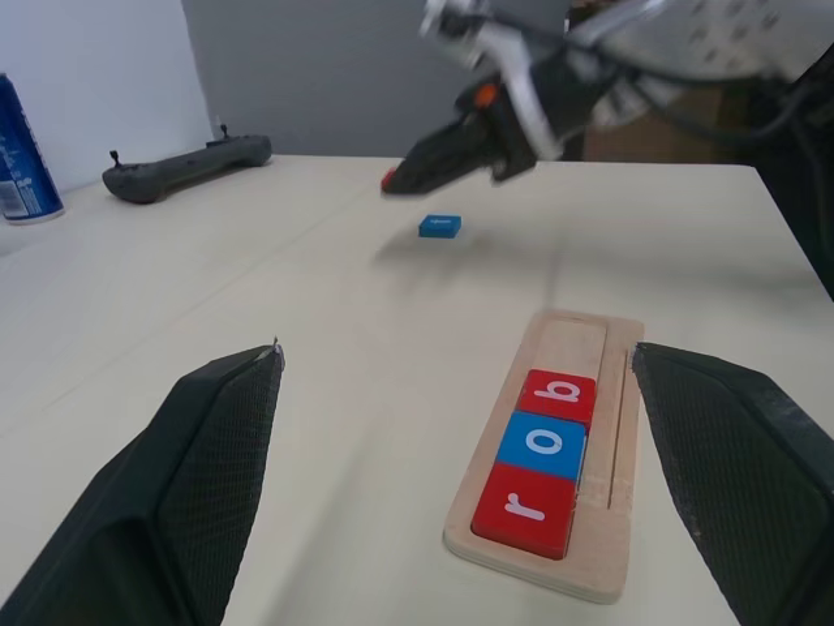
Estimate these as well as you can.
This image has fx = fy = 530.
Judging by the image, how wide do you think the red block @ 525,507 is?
Somewhere near 3.1 cm.
